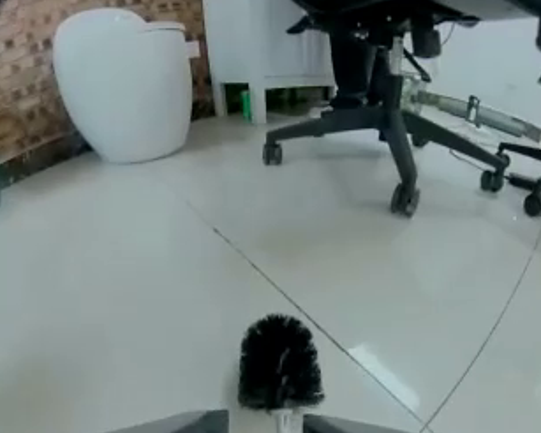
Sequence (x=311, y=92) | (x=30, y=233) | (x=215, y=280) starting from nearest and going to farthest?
1. (x=215, y=280)
2. (x=30, y=233)
3. (x=311, y=92)

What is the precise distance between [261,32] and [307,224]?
103.4 cm

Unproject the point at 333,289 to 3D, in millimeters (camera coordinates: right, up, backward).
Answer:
(85, -95, -339)

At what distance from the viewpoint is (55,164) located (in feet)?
3.80

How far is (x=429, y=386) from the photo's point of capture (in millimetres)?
209

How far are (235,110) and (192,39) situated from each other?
47.3 centimetres

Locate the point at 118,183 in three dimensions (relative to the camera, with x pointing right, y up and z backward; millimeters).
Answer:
(-459, 115, -766)

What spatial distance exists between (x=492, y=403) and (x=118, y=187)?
91.9cm

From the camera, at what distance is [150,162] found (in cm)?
90.7

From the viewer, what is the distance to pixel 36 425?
167 millimetres

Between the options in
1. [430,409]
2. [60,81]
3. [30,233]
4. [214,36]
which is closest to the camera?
[430,409]

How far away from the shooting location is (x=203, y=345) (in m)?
0.27

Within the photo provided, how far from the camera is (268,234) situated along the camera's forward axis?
45.9 cm

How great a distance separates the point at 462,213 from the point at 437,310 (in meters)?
0.34

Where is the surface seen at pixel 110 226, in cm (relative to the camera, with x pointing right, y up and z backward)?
(-34.5, -0.9, -52.9)

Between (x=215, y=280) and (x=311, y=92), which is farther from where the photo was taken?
(x=311, y=92)

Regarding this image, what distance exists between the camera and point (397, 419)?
183 mm

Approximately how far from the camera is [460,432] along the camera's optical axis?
0.16 meters

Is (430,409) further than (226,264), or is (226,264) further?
(226,264)

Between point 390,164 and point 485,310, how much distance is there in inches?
21.85

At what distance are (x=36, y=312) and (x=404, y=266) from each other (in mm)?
578

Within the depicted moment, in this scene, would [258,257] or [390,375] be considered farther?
[258,257]

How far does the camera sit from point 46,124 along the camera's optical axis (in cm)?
108.5
